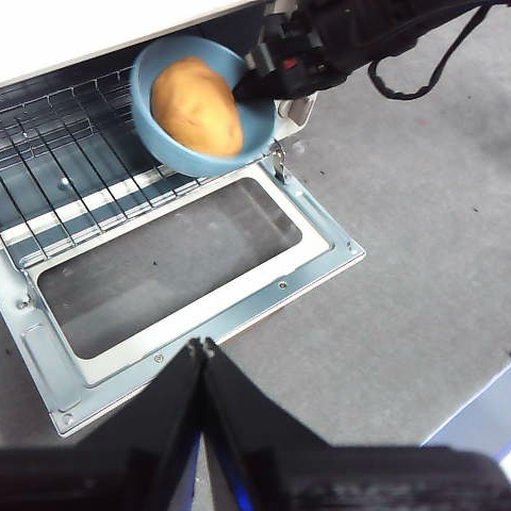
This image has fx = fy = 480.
- Tell me the gap between the fingertips and the potato. In inches, please. Number only.
= 12.1
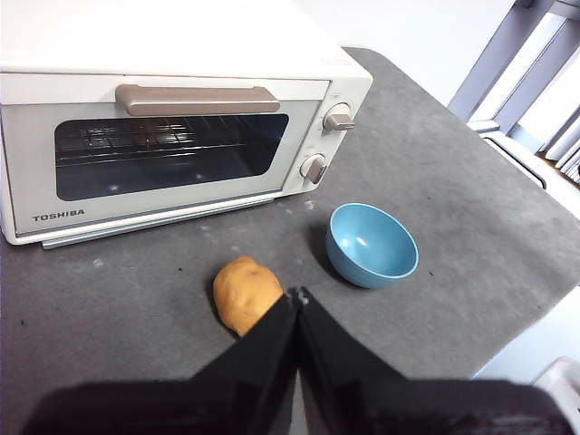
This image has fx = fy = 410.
- Tell me the gap between the fingertips and the golden-brown potato. In inches, please. Number only.
= 11.0
